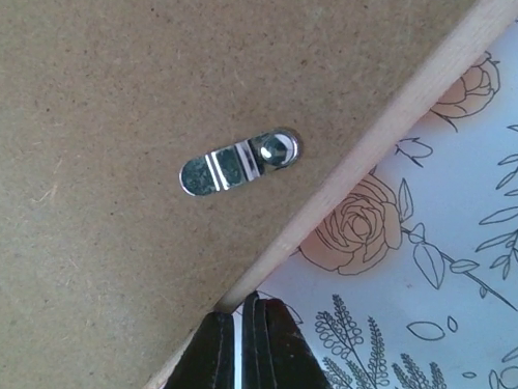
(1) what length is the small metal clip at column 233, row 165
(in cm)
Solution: The longest side of the small metal clip at column 233, row 165 is approximately 2.9 centimeters.
